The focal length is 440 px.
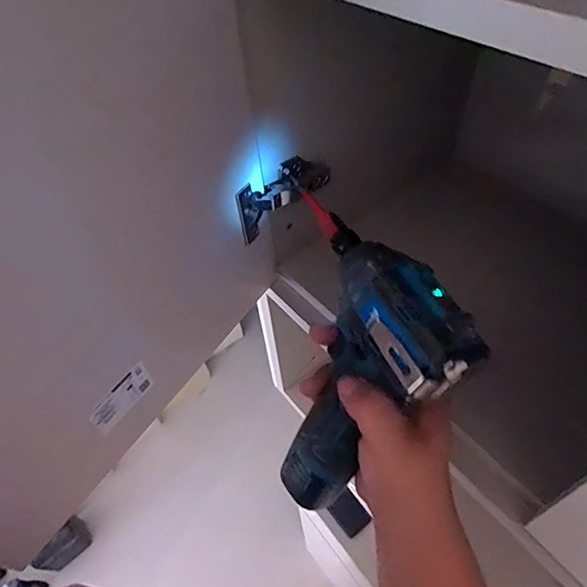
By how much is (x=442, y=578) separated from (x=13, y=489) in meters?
0.315

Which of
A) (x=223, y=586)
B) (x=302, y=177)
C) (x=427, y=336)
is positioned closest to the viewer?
(x=427, y=336)

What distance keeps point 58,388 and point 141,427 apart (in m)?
0.092

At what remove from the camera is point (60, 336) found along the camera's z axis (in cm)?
33.3

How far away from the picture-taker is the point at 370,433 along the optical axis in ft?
0.918

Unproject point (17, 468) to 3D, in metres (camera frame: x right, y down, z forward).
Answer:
(-0.206, 0.131, 0.330)

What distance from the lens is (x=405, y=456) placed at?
0.277 m

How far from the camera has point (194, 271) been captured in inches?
15.81

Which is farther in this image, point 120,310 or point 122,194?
point 120,310

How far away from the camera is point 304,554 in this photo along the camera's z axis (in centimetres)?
190.8

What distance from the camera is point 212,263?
0.412 meters

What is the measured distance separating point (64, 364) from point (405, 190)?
50.5cm

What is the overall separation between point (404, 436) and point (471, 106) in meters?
0.481

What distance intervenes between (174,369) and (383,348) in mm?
231

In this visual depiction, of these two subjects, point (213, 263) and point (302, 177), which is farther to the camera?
point (302, 177)

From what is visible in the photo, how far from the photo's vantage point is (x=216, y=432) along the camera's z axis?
7.472 feet

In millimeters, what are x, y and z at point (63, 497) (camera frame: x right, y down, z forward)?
(-186, 164, 356)

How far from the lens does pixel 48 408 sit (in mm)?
343

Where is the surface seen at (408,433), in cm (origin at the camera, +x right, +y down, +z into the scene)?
(7.2, 8.8, 27.6)

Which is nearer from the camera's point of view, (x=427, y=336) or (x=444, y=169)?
(x=427, y=336)

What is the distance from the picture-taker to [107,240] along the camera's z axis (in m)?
0.327

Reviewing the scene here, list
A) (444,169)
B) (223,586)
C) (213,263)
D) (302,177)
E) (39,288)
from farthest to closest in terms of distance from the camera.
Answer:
(223,586)
(444,169)
(302,177)
(213,263)
(39,288)
